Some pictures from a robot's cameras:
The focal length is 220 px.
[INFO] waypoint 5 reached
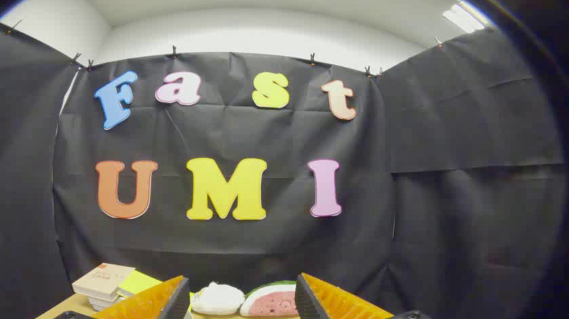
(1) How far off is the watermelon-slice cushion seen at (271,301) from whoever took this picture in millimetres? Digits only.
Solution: 540
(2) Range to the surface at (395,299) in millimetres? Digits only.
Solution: 811
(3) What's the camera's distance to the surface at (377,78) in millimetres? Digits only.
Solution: 1171
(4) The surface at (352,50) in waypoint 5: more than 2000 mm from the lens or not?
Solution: no
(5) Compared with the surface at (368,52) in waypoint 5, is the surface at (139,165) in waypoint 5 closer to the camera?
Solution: yes
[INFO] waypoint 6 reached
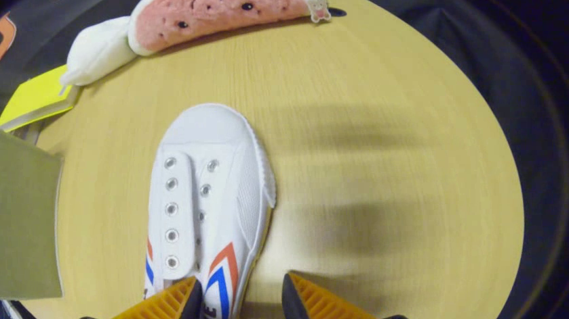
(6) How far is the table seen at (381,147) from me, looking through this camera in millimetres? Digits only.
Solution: 162
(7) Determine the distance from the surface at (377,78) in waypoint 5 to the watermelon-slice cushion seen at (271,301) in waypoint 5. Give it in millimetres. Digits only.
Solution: 1400
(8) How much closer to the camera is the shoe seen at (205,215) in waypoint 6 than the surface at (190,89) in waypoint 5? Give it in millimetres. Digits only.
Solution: 768
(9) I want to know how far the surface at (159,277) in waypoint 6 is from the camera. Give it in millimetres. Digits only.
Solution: 101
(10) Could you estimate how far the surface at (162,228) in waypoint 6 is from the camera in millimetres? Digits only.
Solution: 115
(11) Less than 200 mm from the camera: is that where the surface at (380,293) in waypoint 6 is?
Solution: yes
